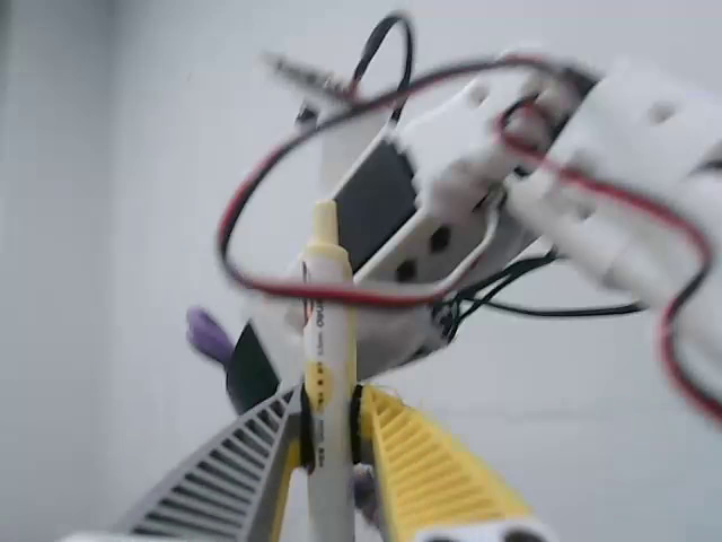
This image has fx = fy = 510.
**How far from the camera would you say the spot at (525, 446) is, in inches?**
26.9 inches.

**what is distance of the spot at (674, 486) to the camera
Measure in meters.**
0.559 meters.

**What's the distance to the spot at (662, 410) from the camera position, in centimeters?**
57.6 centimeters.

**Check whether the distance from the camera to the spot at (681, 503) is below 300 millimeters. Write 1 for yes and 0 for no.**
0

